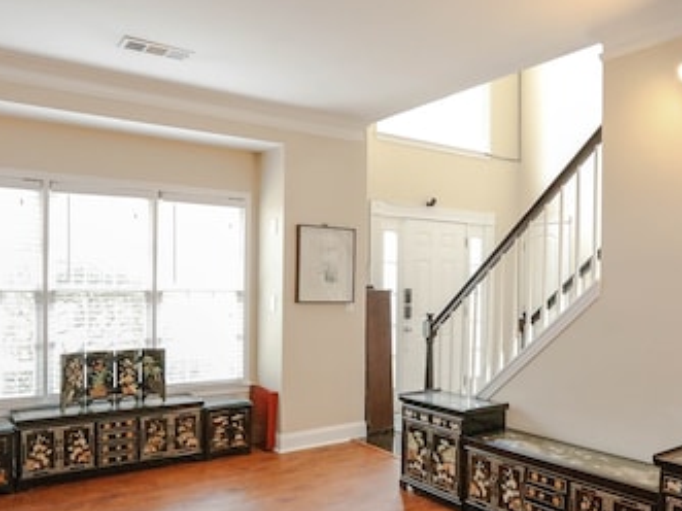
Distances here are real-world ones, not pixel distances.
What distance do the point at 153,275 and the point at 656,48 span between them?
13.1 ft

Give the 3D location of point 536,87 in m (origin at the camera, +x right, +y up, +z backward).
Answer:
(2.28, 1.93, -7.12)

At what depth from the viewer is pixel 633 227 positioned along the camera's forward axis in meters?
3.24

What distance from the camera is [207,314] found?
18.1 feet

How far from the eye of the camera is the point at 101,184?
507cm

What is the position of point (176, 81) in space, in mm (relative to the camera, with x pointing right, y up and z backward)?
(-1136, 1221, -4660)

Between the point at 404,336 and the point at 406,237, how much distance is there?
40.6 inches

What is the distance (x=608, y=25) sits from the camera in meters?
3.28

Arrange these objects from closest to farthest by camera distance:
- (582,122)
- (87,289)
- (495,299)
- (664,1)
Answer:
(664,1)
(495,299)
(87,289)
(582,122)

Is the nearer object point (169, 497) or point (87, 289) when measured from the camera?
point (169, 497)

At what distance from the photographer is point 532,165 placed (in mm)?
7158

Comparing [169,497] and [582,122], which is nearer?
[169,497]

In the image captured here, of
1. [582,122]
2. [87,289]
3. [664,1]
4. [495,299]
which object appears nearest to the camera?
[664,1]

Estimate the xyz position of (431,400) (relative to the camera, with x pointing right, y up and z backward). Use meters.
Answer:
(0.62, -0.97, -4.11)

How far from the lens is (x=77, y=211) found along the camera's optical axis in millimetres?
5016

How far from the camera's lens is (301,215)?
5383mm

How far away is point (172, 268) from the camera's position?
5373 millimetres

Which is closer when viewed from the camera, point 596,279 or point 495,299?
point 596,279

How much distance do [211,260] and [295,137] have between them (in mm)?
1280

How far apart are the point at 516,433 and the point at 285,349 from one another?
2187 millimetres

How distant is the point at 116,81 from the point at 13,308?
1.78 metres

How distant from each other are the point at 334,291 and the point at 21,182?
247 centimetres

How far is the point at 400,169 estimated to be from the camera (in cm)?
653
